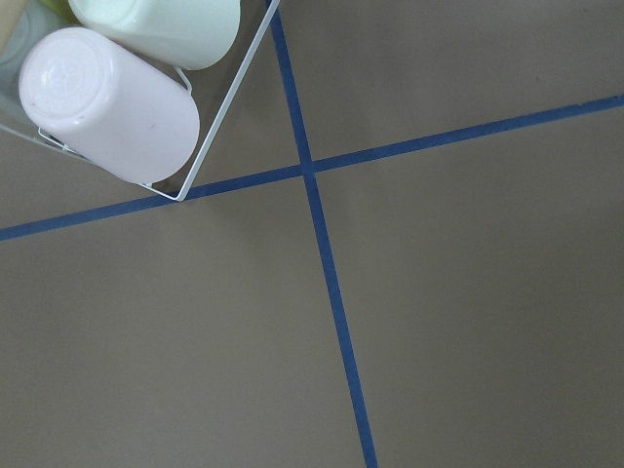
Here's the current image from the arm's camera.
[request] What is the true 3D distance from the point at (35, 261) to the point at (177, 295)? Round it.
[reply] I'd say 0.13m.
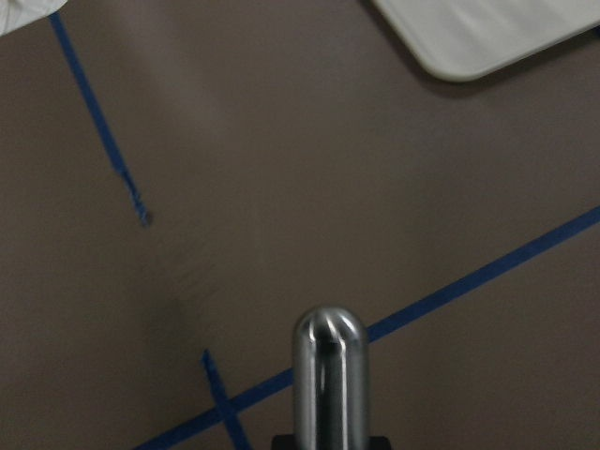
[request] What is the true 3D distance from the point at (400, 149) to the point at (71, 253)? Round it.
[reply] I'd say 0.26m.
